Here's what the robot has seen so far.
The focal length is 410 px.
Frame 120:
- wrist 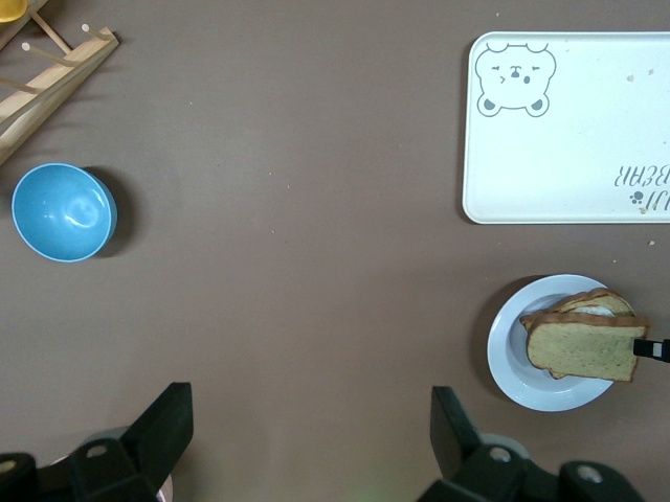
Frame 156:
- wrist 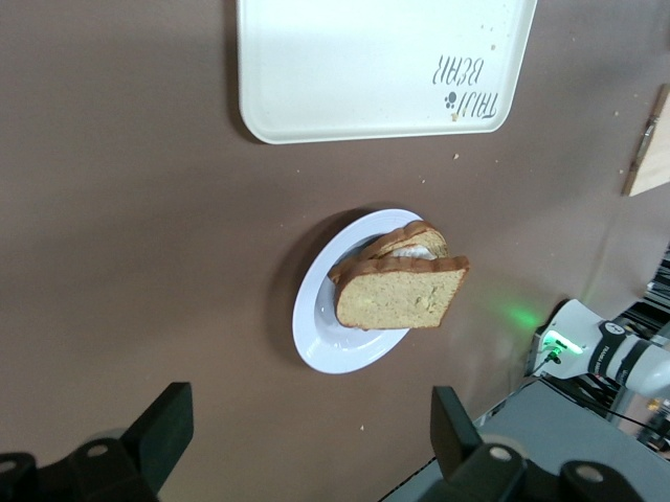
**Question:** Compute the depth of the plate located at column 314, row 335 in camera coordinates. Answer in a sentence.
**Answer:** I'd say 18.4 inches.

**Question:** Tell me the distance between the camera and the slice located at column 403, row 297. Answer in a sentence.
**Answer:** The depth is 18.2 inches.

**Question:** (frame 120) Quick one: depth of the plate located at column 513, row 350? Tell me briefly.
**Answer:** Depth: 24.7 inches.

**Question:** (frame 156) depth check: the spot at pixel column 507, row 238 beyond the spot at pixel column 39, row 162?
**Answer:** Yes.

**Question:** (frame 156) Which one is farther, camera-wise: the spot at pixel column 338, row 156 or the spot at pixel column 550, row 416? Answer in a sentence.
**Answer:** The spot at pixel column 550, row 416 is more distant.

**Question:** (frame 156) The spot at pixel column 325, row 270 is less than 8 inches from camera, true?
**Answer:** No.

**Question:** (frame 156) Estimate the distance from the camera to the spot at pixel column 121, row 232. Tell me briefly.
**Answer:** Around 12.8 inches.

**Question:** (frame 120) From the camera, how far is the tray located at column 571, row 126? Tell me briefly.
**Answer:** Estimated at 23.1 inches.

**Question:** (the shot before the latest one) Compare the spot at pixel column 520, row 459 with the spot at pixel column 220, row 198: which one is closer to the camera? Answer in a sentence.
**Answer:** The spot at pixel column 520, row 459 is nearer.

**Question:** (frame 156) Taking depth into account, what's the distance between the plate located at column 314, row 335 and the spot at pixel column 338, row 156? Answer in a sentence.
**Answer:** It's about 8.0 inches.

